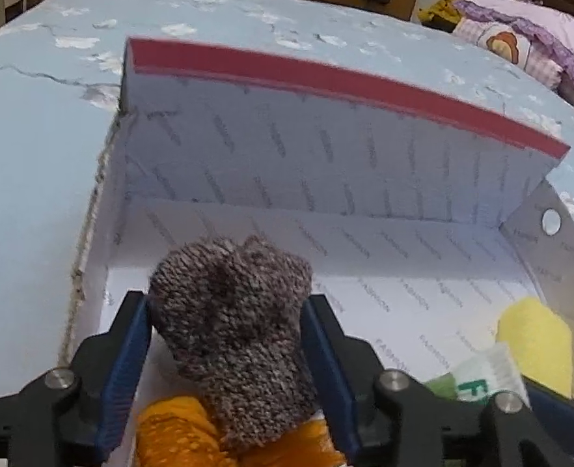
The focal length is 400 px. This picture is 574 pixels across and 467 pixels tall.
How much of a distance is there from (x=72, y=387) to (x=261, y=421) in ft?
0.177

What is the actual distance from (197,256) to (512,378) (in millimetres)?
116

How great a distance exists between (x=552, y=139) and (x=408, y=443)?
0.232 metres

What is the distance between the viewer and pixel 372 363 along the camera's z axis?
9.3 cm

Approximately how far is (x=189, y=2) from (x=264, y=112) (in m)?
0.701

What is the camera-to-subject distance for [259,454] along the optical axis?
10.9 centimetres

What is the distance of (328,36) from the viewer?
0.705 meters

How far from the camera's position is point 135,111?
6.24 inches

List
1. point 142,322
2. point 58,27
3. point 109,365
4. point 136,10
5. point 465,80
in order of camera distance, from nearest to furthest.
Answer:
1. point 109,365
2. point 142,322
3. point 58,27
4. point 136,10
5. point 465,80

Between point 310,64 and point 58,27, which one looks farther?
point 58,27

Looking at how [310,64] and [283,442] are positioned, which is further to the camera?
[310,64]

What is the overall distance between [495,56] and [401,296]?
125.1 cm

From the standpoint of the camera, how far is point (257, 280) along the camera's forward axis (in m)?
0.116

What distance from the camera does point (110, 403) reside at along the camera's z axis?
7.4 cm

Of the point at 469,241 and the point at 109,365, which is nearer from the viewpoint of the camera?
the point at 109,365

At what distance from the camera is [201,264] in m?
0.114

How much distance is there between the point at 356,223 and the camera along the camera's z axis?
9.40 inches

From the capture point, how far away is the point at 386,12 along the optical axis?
8.823 feet

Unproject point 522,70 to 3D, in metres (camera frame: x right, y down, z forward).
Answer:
(0.846, -0.531, 1.127)

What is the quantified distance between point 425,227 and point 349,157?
0.087 meters

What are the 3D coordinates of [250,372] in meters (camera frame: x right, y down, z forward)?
(-0.010, 0.040, 0.111)

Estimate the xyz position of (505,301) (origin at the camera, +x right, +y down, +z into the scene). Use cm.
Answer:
(14.4, 4.6, 23.0)

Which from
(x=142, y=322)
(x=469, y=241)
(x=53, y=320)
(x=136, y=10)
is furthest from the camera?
(x=136, y=10)
